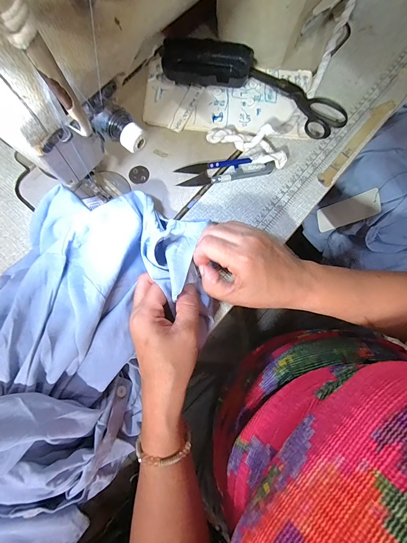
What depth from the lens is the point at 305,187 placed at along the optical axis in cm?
33.5

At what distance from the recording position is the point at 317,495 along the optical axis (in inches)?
7.65

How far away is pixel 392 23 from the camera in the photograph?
385 millimetres

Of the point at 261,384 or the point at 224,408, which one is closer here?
the point at 261,384

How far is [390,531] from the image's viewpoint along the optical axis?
0.160 meters

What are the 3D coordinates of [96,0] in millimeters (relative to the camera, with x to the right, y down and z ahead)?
(-56, -142, 142)

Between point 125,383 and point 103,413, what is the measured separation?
35mm

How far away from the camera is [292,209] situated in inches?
12.98

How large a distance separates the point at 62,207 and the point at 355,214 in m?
0.475

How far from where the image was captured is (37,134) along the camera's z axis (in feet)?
0.555

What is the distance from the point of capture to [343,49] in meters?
0.378

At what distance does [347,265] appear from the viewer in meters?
0.540

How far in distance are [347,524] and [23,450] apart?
238mm

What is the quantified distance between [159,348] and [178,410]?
0.058 m

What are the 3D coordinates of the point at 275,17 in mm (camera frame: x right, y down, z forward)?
(82, -288, 308)

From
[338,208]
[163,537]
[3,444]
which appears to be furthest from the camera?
[338,208]

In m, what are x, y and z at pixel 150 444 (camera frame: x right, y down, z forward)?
(-0.046, 0.150, 0.236)

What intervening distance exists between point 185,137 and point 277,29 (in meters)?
0.162

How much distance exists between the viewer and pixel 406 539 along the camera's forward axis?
15.4 centimetres

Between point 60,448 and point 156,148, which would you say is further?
point 156,148

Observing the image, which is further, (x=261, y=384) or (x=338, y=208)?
(x=338, y=208)

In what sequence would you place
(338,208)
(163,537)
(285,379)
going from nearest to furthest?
(163,537), (285,379), (338,208)

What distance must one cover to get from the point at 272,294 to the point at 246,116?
24.3cm
